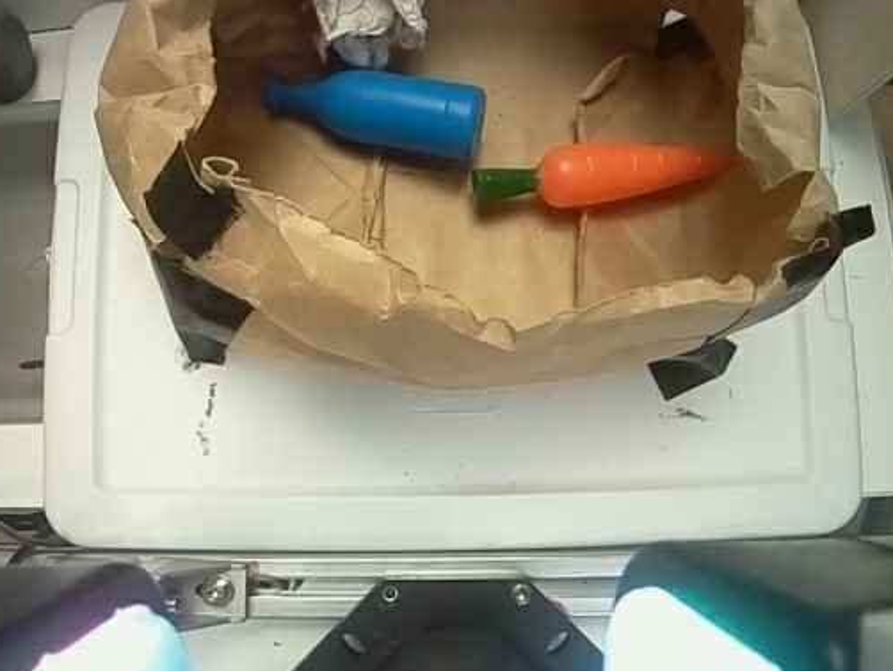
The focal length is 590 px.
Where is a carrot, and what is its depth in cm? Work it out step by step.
Location: (625, 177)
Endpoints: (603, 145), (603, 203)
Size in the image = 203 - 145 = 58 px
True size ≈ 2.7 cm
Depth = focal length * true size / size in the image = 590 * 2.7 / 58 = 27.5 cm
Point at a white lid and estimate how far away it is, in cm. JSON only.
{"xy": [438, 465], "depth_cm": 28.7}
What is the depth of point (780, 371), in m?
0.286
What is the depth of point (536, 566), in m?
0.276
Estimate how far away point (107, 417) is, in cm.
29.4
